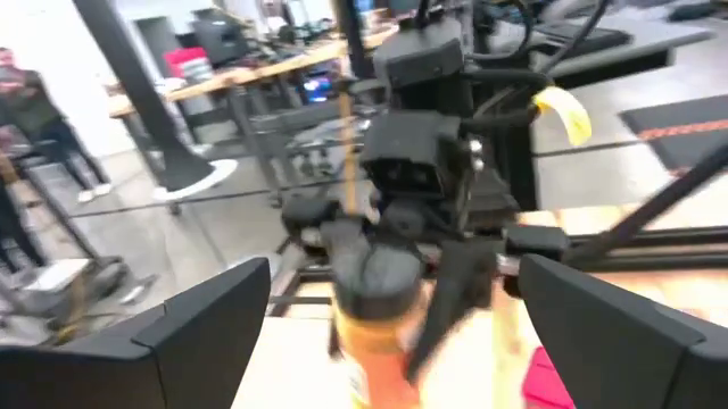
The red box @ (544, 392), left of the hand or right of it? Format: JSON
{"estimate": "right"}

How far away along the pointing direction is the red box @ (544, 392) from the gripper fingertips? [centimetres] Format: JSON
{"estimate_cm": 17.0}

